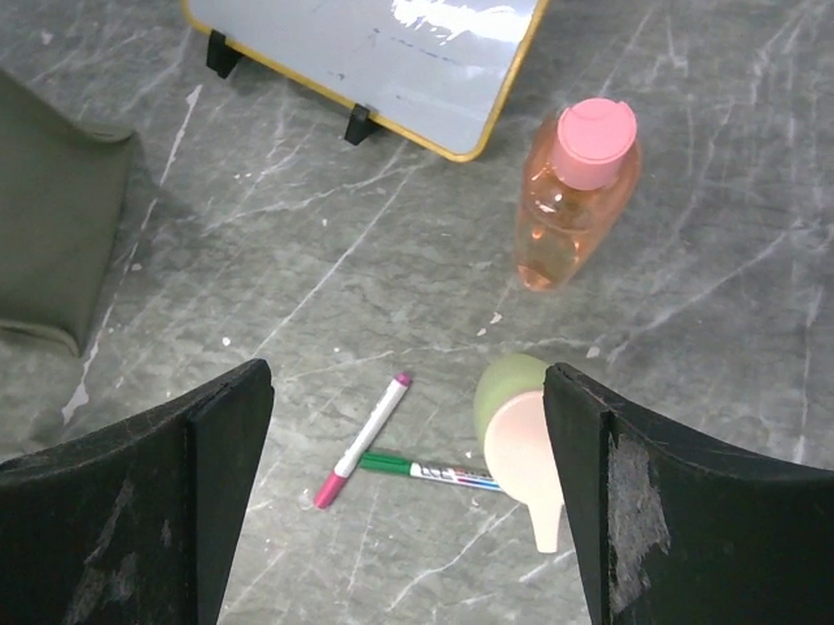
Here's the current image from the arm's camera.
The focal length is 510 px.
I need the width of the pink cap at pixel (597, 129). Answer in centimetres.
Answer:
Probably around 2.9 cm.
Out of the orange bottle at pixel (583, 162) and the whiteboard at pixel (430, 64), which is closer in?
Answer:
Pretty sure it's the orange bottle.
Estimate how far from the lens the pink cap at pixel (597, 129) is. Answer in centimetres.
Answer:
Looks like 20.5 cm.
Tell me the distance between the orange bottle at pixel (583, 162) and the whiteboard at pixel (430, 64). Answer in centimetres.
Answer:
It's about 22.0 cm.
